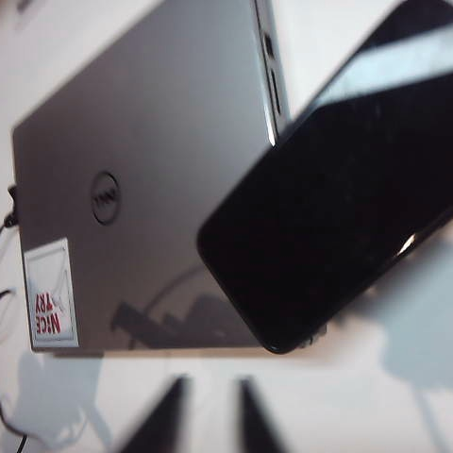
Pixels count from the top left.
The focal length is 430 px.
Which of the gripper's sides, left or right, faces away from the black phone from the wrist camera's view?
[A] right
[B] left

[B]

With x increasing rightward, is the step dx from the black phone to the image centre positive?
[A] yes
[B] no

[B]

